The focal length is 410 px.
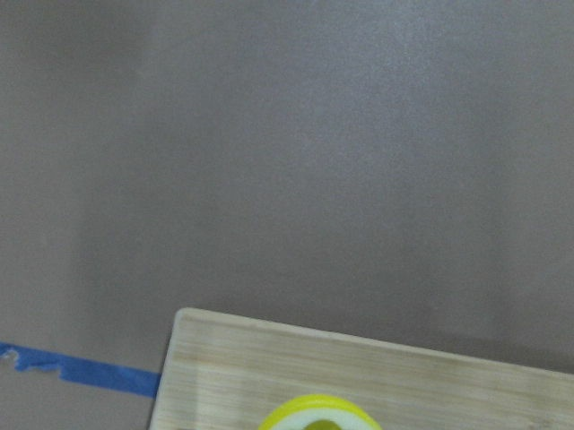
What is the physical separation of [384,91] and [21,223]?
189 millimetres

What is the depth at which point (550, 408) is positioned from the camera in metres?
0.172

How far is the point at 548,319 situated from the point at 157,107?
21.7cm

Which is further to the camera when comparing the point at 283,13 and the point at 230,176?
the point at 283,13

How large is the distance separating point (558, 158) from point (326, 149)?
122 millimetres

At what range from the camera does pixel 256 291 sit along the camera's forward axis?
19.1 cm

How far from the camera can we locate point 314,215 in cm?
20.1

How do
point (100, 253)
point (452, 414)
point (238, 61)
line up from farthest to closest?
point (238, 61) > point (100, 253) > point (452, 414)

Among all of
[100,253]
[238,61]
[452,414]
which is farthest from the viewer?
[238,61]

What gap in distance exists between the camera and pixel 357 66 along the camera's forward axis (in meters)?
0.220

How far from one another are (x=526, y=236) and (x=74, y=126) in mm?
229

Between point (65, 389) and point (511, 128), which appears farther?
point (511, 128)

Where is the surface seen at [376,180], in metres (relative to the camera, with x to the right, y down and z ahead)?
(0.044, -0.017, 0.207)

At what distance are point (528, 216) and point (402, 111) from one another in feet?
0.271

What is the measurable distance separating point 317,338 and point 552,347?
0.115 m

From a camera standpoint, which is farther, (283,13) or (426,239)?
(283,13)

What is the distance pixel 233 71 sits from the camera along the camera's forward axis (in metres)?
0.215

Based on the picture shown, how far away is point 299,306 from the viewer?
0.191 metres

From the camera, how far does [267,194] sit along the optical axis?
202 mm

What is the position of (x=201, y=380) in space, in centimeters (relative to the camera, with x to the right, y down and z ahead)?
(-3.5, 6.7, 16.6)

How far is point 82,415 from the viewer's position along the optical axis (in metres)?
0.175

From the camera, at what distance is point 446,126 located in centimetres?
21.6

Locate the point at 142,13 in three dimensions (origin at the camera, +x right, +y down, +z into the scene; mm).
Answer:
(-77, -105, 218)
